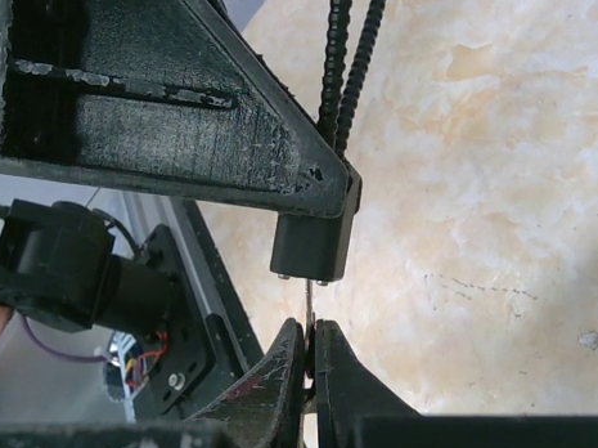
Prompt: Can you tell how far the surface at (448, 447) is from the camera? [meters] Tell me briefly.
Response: Close to 0.032 metres.

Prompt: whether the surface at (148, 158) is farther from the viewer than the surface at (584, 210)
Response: No

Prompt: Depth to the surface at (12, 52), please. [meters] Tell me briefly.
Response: Roughly 0.115 metres from the viewpoint.

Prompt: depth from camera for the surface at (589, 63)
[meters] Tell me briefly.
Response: It's roughly 0.273 metres from the lens.

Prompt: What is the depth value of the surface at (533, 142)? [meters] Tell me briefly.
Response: The surface at (533, 142) sits about 0.278 metres away.

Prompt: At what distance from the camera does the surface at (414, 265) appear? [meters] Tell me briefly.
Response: I'd estimate 0.301 metres.

